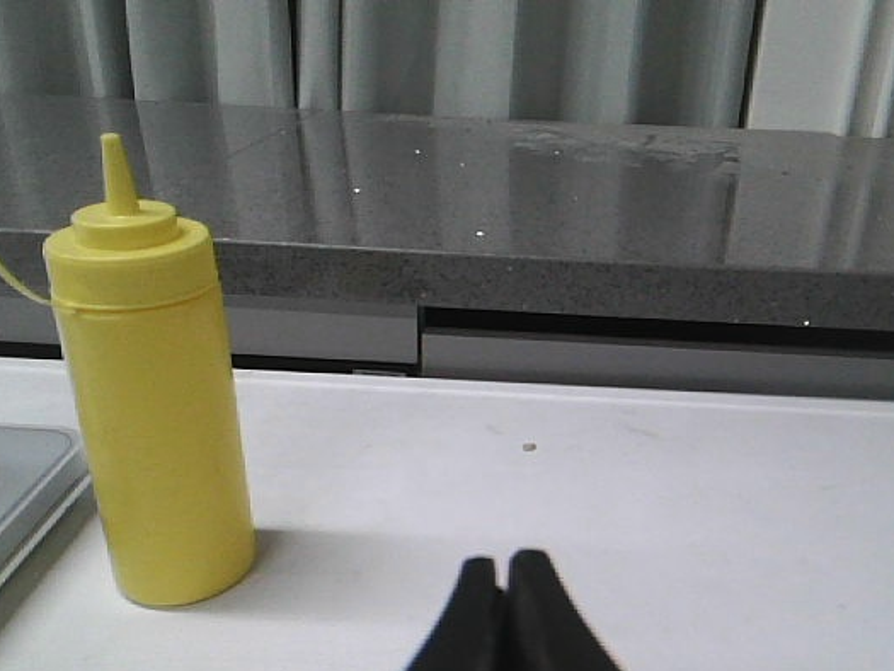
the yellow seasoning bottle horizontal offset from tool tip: 0.142 meters left
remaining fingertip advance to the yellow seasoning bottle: 0.204 meters
